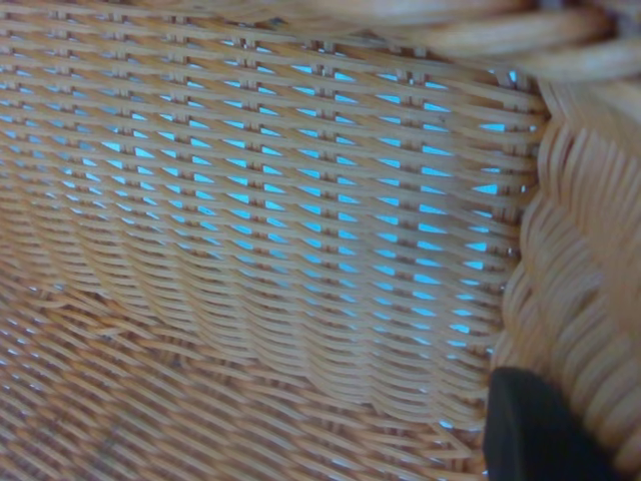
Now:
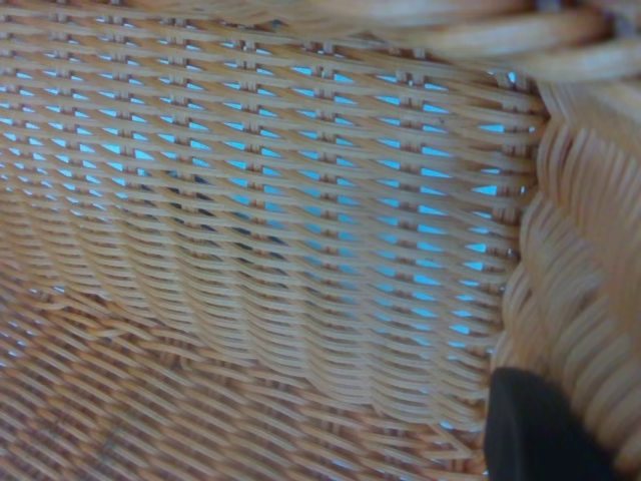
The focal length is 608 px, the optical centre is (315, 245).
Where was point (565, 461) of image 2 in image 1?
on the gripper
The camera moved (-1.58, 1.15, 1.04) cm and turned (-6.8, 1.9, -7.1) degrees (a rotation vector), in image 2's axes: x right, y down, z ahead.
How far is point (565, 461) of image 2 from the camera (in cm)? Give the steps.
Same point in image 1: it moves with the camera, so can't triangulate
Estimated depth ≈ 8.8 cm
